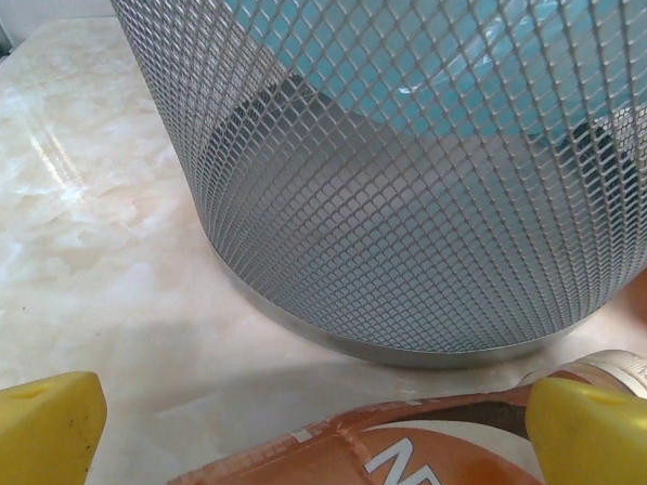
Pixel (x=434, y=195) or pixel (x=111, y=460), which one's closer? Checking pixel (x=111, y=460) against pixel (x=434, y=195), the one with less depth is pixel (x=434, y=195).
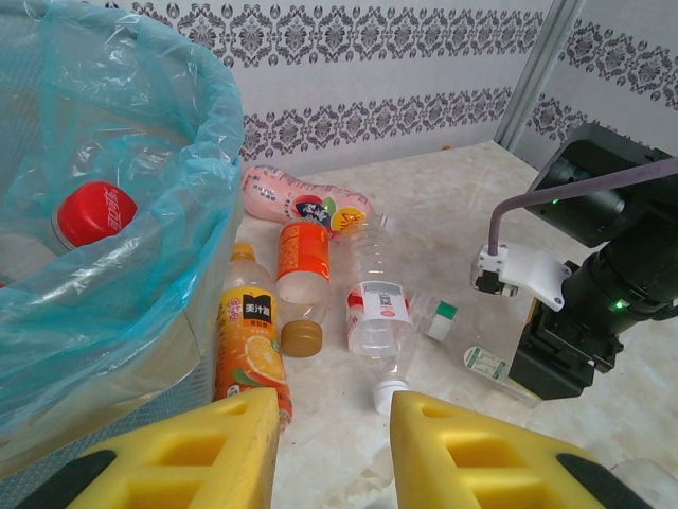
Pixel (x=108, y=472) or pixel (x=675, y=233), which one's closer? Checking pixel (x=675, y=233) against pixel (x=108, y=472), the one with less depth is pixel (x=108, y=472).
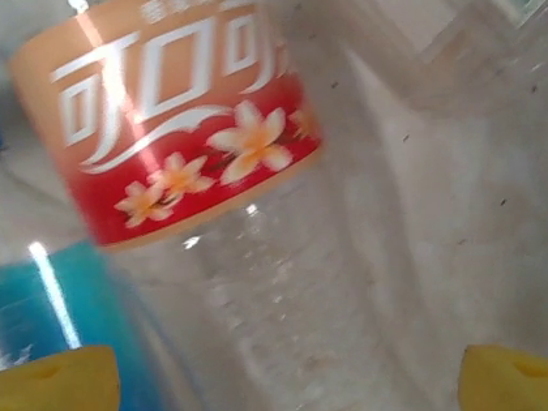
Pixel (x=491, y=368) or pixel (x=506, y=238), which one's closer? Checking pixel (x=506, y=238) against pixel (x=491, y=368), the one with less depth is pixel (x=491, y=368).
